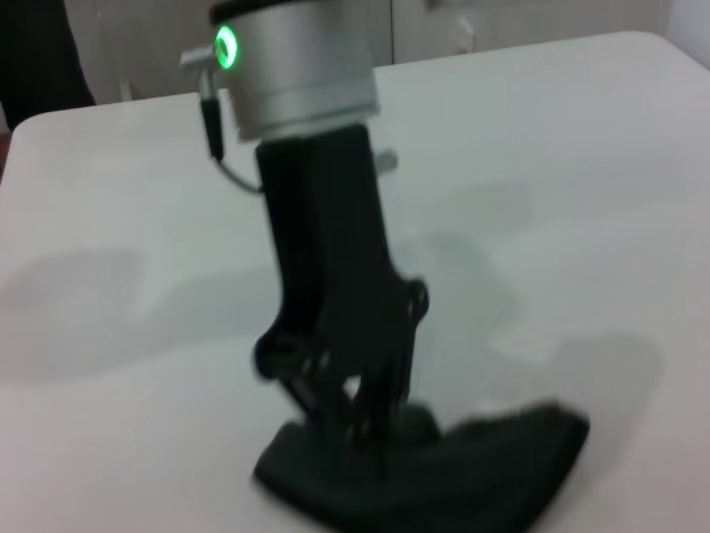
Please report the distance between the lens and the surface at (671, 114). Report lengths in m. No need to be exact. approx. 0.63 m
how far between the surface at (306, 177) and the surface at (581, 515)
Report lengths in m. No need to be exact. approx. 0.20 m
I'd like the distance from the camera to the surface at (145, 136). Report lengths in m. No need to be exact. approx. 0.65 m
